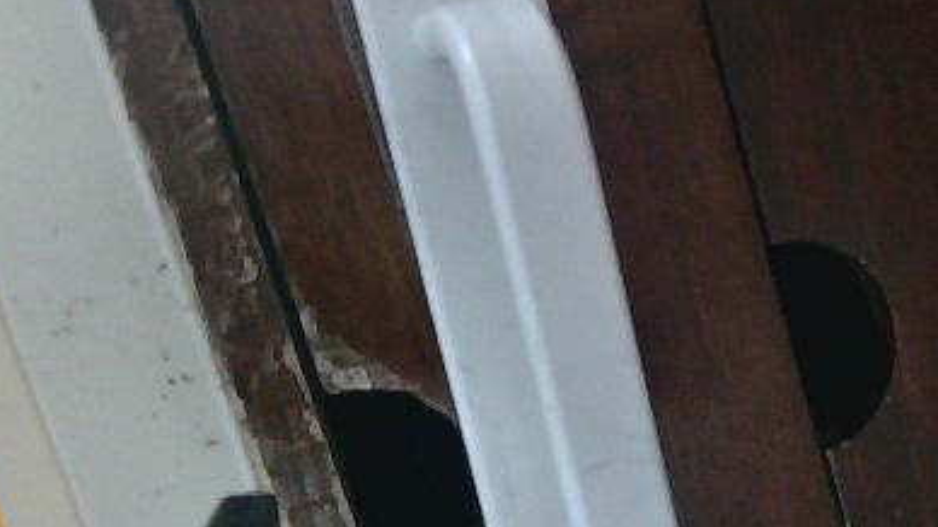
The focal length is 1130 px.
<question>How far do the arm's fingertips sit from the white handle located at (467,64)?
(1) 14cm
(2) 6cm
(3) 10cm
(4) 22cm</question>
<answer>2</answer>
